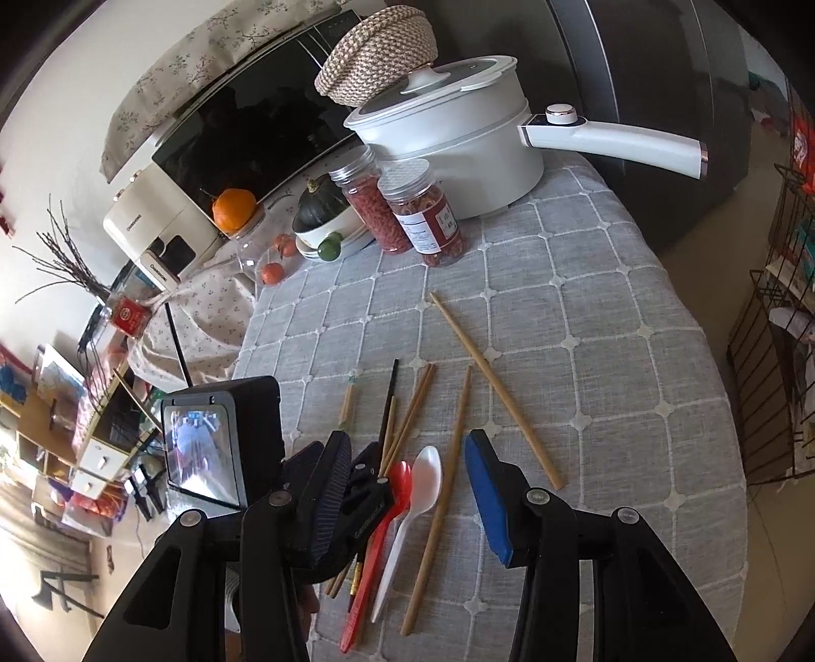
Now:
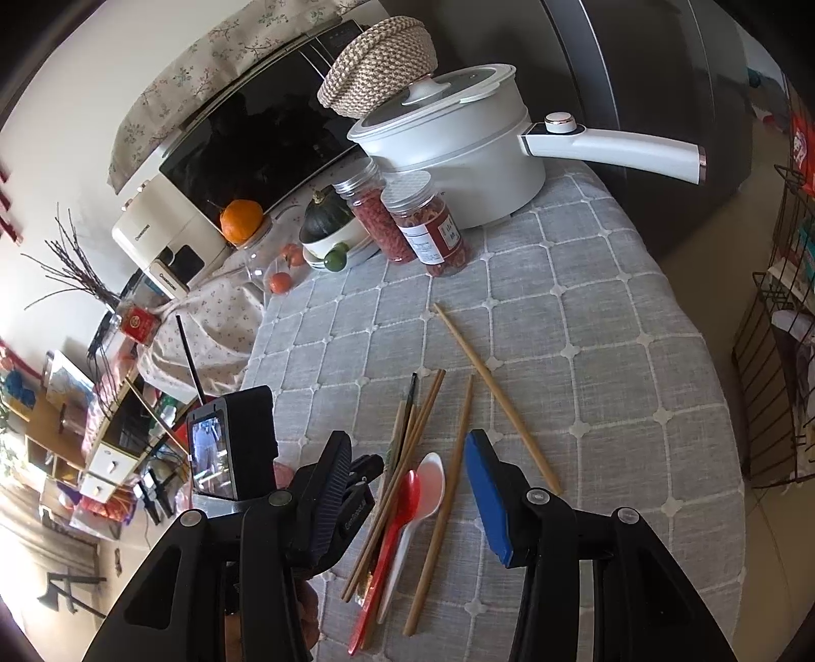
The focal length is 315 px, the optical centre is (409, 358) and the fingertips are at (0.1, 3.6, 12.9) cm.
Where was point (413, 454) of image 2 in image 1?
[409, 446]
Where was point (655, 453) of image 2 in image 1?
[657, 447]
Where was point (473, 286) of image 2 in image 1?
[470, 276]
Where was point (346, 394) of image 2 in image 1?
[339, 385]
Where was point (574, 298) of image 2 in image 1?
[573, 289]
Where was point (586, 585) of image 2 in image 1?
[586, 582]
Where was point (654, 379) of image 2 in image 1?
[656, 372]
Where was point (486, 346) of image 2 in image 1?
[484, 336]
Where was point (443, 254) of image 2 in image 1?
[440, 244]
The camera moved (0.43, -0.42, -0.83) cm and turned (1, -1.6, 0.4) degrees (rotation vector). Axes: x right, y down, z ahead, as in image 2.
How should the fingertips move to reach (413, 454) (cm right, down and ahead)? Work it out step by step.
In image 1: (409, 446)
Lens distortion: small
With the camera's turn undone = (409, 446) rotated by (-1, 1.6, -0.4) degrees = (418, 452)
Shift in x = 418 - 413 = 5 px, too small to triangulate
Depth by eye ≈ 27.1 cm
Right of the camera ≈ 0.4 cm
Down from the camera ≈ 8.6 cm
Offset = (right, down, depth) - fingertips = (0.4, 8.6, 27.1) - (0.1, 3.6, 12.9) = (0.3, 5.0, 14.2) cm
Between the fingers? no
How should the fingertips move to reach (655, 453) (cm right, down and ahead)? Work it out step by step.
In image 1: (657, 447)
Lens distortion: too large to triangulate
Depth by eye ≈ 16.9 cm
Right of the camera ≈ 17.9 cm
Down from the camera ≈ 7.0 cm
Offset = (right, down, depth) - fingertips = (17.9, 7.0, 16.9) - (0.1, 3.6, 12.9) = (17.8, 3.4, 4.0) cm
Between the fingers? no
